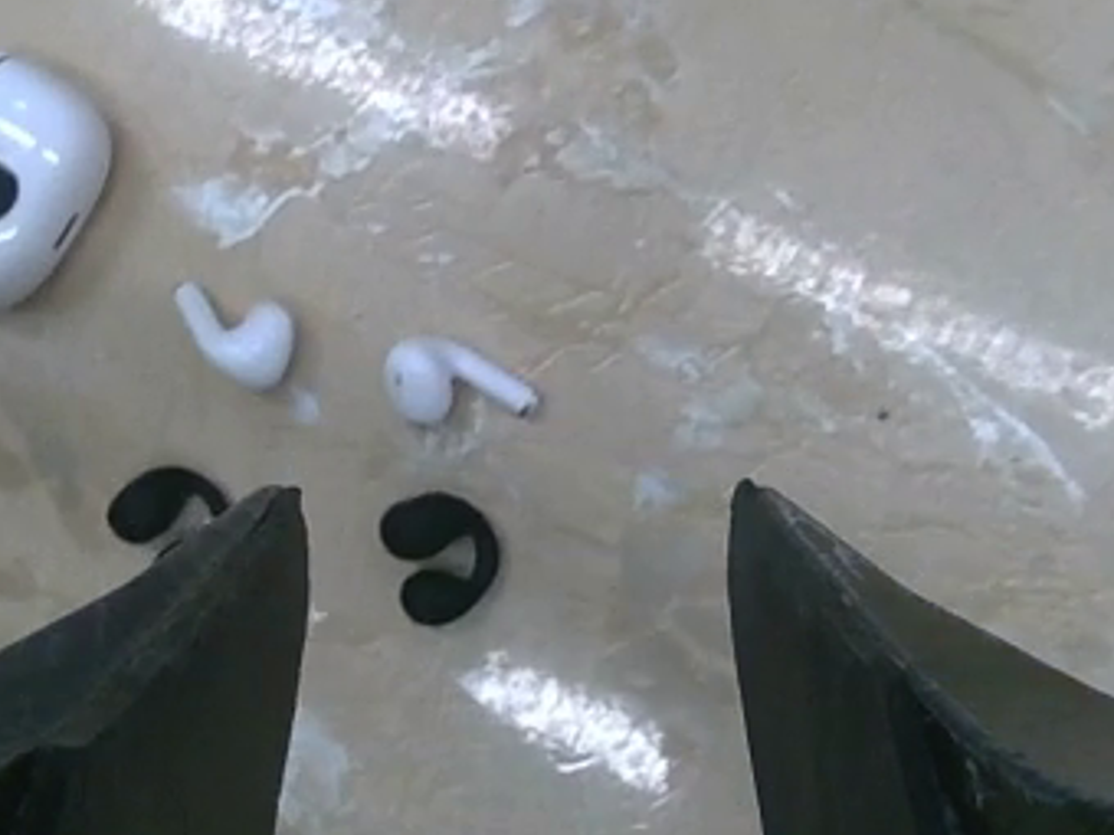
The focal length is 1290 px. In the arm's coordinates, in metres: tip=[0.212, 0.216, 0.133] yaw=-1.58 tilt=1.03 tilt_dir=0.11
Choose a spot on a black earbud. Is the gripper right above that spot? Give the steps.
Black earbud: at (427, 522)
Going straight down, the gripper lands at: (627, 526)
Error right in the picture ≈ -0.039 m
Error up in the picture ≈ 0.001 m
Picture right, in the arm's axes = (cos(yaw), sin(yaw)) = (cos(-1.58), sin(-1.58)) = (-0.009, -1.000)
Picture up, in the arm's axes = (-sin(yaw), cos(yaw)) = (1.000, -0.009)
Move = error right · picture right + error up · picture up = -0.039 · (-0.009, -1.000) + 0.001 · (1.000, -0.009) = (0.001, 0.039) m
Goal = tip + move = (0.212, 0.216) + (0.001, 0.039) = (0.213, 0.255) m
Distance to move = √(0.001² + 0.039²) = 0.039 m
Lined up (within 0.02 m)? 0.039 ≥ 0.02, so no
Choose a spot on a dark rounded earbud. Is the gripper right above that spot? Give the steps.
Dark rounded earbud: at (152, 502)
Going straight down, the gripper lands at: (627, 526)
Error right in the picture ≈ -0.099 m
Error up in the picture ≈ 0.005 m
Picture right, in the arm's axes = (cos(yaw), sin(yaw)) = (cos(-1.58), sin(-1.58)) = (-0.009, -1.000)
Picture up, in the arm's axes = (-sin(yaw), cos(yaw)) = (1.000, -0.009)
Move = error right · picture right + error up · picture up = -0.099 · (-0.009, -1.000) + 0.005 · (1.000, -0.009) = (0.006, 0.099) m
Goal = tip + move = (0.212, 0.216) + (0.006, 0.099) = (0.218, 0.315) m
Distance to move = √(0.006² + 0.099²) = 0.099 m
Lined up (within 0.02 m)? 0.099 ≥ 0.02, so no
